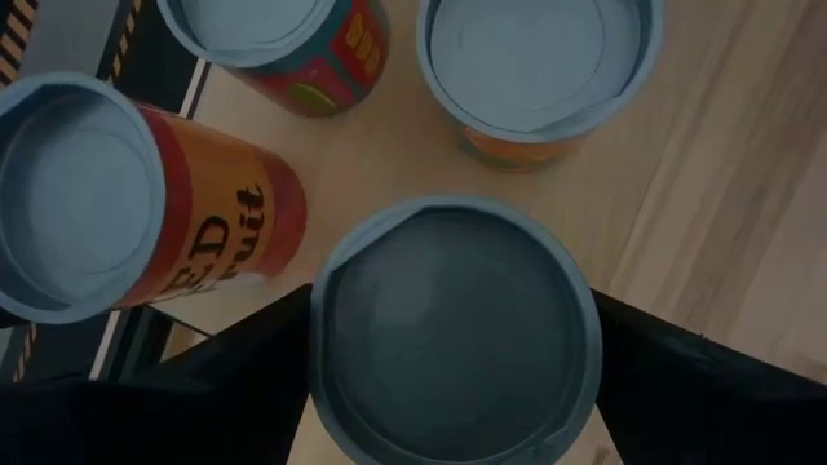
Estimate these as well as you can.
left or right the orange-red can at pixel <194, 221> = Left.
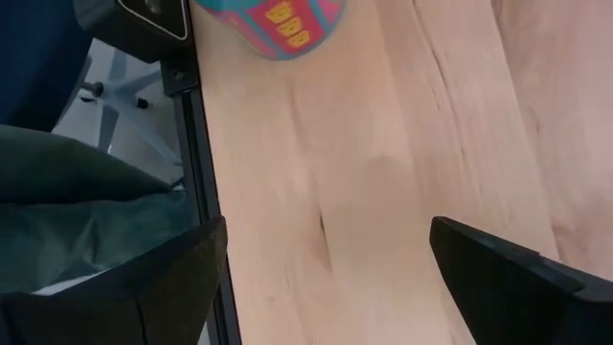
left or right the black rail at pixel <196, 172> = Left.
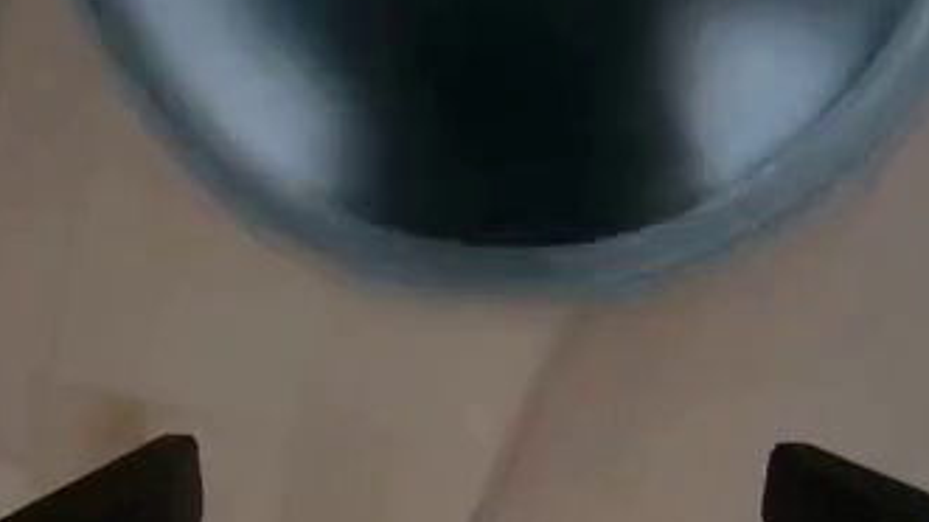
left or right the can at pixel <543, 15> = Right.
